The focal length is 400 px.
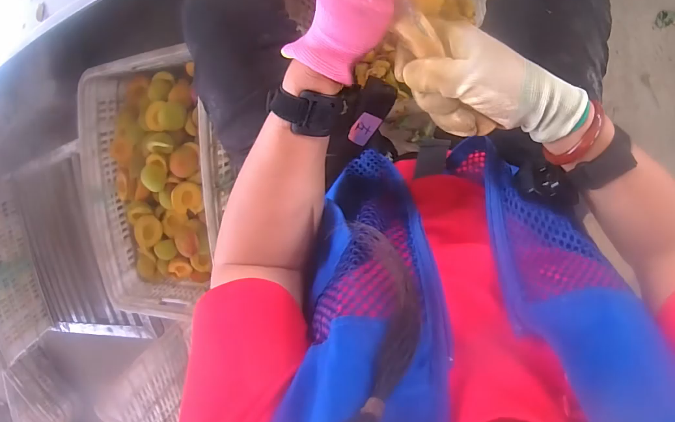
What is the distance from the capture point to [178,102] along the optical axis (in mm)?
774

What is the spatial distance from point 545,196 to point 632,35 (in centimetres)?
73.0

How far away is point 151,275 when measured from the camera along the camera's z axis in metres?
0.92

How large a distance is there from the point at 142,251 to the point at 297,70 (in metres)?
0.78

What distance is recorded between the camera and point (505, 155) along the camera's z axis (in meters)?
0.34

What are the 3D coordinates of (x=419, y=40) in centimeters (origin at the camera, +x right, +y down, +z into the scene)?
(5.3, -12.4, 26.8)

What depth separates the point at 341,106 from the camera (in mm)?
330

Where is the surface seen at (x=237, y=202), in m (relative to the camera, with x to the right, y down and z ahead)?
(-0.090, -0.008, 0.350)

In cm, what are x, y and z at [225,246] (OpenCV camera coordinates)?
(-10.3, 3.1, 35.3)

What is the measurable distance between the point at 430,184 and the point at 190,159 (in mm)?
589

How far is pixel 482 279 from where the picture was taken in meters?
0.27

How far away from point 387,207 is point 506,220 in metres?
0.11

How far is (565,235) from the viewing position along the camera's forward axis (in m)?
0.27

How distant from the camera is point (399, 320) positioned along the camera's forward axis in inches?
8.85

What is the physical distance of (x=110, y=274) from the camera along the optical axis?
849 mm

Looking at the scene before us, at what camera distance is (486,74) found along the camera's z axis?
0.26 metres
